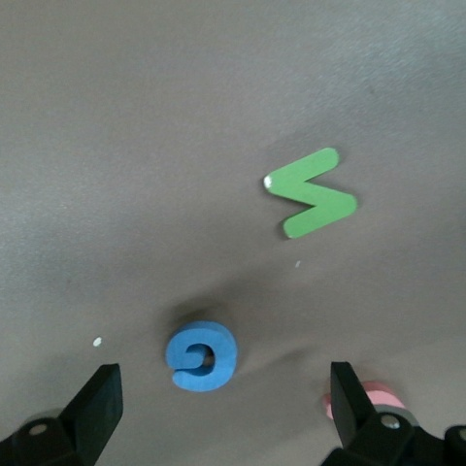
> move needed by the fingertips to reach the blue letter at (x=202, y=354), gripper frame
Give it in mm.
Left: 11 mm, then up: 5 mm, then forward: 6 mm.
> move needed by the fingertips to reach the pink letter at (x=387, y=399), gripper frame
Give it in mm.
Right: 73 mm, then down: 16 mm, then forward: 3 mm.
